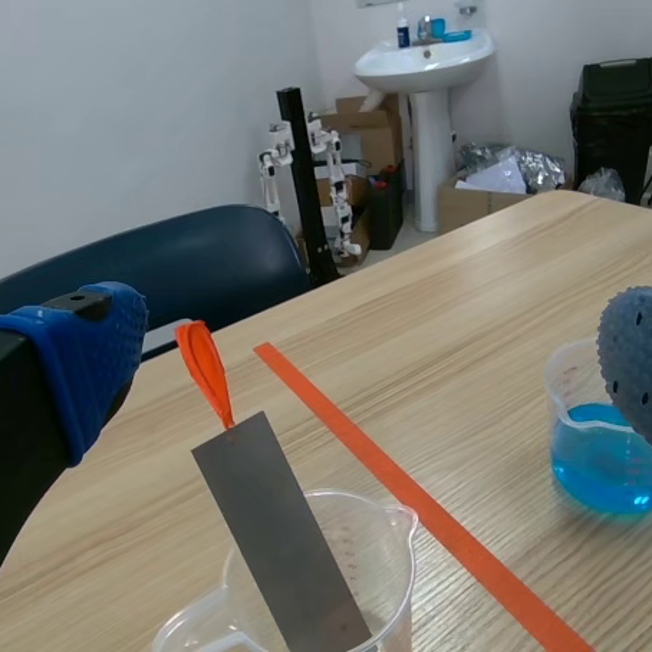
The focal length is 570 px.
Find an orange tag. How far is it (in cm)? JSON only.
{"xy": [194, 339], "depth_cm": 28.5}
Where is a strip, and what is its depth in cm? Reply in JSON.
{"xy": [507, 588], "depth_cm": 33.0}
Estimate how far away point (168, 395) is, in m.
0.54
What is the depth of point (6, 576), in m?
0.39
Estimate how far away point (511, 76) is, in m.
2.38
